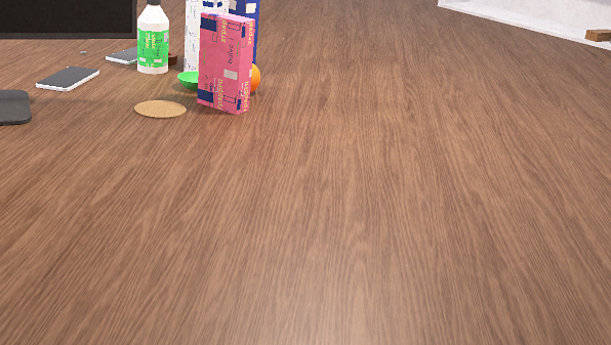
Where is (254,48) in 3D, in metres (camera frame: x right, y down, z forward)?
(-0.115, -0.280, 1.555)

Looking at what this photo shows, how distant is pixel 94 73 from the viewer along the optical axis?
143.9cm

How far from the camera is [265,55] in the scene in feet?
5.68

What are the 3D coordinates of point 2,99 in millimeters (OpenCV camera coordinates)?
(-548, -132, 1234)

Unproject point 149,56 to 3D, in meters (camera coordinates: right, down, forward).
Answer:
(-0.338, -0.251, 1.483)

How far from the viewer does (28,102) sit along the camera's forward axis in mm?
1232

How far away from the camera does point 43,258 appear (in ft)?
2.62

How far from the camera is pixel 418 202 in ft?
3.41

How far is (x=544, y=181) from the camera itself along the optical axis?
3.801 ft

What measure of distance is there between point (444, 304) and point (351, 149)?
0.46 metres

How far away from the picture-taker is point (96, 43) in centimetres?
168.7

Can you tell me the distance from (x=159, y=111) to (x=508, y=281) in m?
0.71

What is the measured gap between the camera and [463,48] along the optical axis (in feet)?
6.62

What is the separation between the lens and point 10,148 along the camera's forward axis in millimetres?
1067
